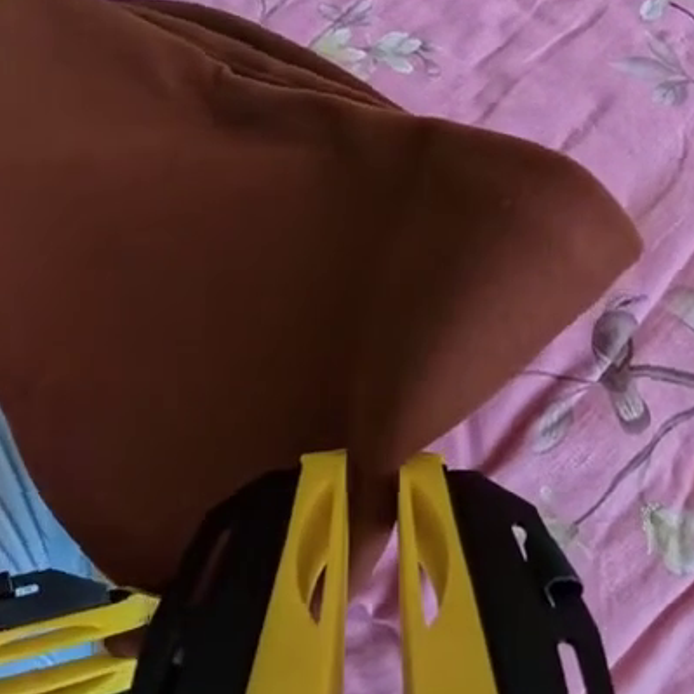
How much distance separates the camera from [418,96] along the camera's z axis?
31.0 centimetres

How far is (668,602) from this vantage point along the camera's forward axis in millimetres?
196

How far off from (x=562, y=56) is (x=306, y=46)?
0.184 meters

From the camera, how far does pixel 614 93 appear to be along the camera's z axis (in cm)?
29.2

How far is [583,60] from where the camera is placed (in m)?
0.303

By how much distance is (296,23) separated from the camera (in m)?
0.348

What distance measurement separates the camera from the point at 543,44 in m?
0.312

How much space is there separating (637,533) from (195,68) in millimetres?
402

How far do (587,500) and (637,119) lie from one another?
25.7 cm

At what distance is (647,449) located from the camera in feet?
0.734

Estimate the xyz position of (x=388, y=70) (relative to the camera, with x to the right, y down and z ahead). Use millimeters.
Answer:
(27, -196, 320)

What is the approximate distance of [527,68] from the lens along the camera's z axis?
0.307 m

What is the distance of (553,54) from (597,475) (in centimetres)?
29.3

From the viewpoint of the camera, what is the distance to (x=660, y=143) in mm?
278

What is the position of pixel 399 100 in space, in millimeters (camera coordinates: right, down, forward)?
(33, -167, 310)

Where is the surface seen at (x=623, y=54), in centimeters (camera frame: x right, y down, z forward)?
(19.7, -22.8, 30.0)

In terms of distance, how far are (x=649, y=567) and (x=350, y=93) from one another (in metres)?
0.326
